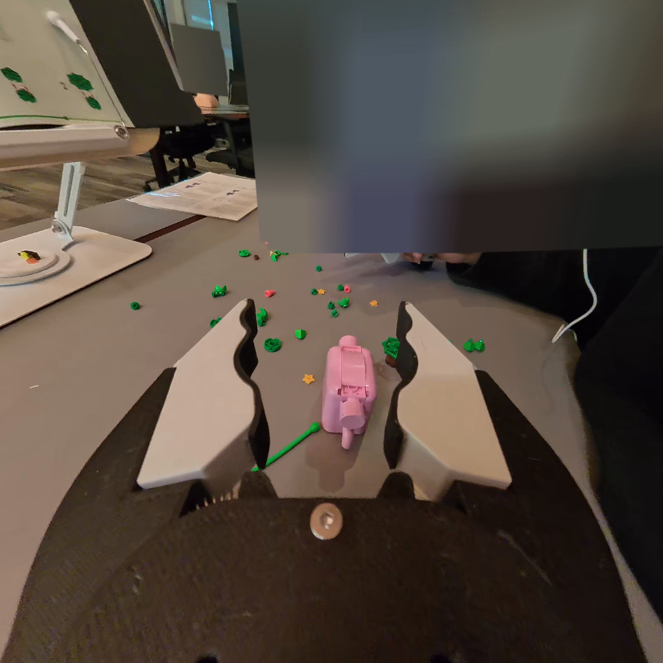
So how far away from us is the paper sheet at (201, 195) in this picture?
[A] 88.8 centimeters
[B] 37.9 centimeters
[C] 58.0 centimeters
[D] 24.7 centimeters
C
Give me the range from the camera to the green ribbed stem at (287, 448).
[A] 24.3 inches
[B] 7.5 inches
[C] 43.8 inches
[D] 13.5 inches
B
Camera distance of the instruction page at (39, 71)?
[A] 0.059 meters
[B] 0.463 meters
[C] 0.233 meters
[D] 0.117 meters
C
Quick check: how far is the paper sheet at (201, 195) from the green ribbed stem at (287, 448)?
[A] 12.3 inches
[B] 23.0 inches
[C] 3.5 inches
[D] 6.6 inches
B
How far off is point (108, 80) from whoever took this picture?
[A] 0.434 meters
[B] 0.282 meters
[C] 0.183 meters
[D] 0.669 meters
B
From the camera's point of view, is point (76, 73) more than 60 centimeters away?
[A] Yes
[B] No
B
